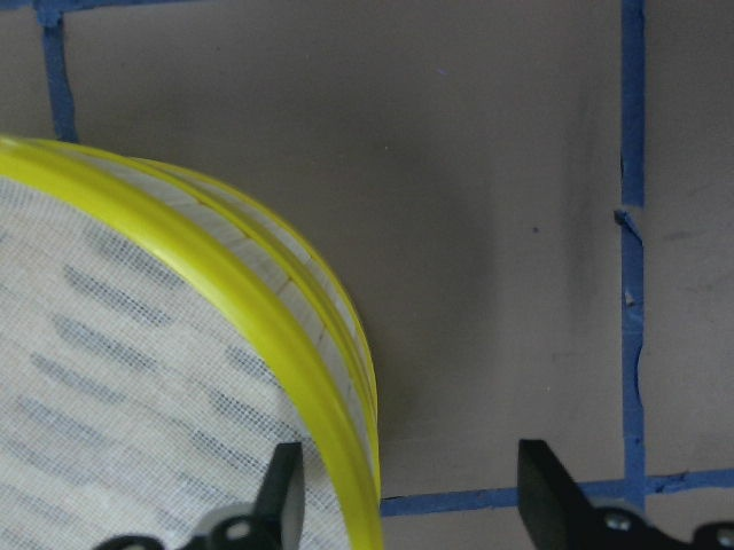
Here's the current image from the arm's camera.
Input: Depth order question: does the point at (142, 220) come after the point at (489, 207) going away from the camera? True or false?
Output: false
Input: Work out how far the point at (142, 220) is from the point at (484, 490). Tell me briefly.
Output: Somewhere around 20.9 centimeters.
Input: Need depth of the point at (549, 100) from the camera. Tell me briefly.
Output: About 22.5 centimeters.
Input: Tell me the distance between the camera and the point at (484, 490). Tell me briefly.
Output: Depth: 25.1 centimeters.
